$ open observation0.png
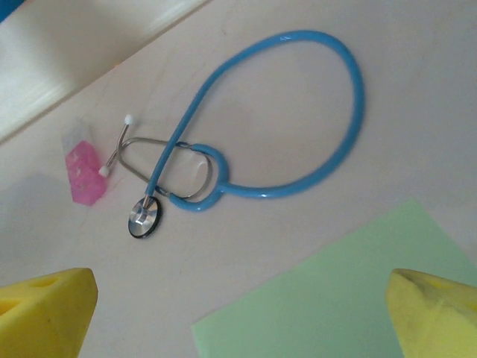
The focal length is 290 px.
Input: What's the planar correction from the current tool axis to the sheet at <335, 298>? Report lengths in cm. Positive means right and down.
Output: [+7, +9]
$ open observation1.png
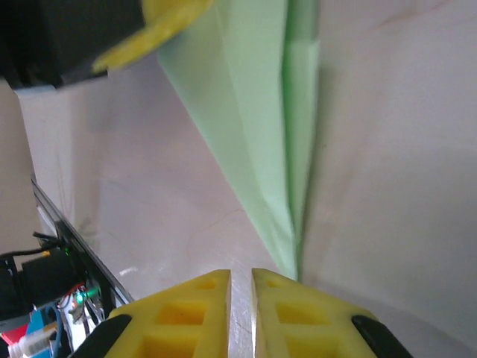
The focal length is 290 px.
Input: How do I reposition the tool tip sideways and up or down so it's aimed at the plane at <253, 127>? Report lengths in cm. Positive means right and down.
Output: [+0, -4]
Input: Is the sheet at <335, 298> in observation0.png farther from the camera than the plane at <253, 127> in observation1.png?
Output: Yes
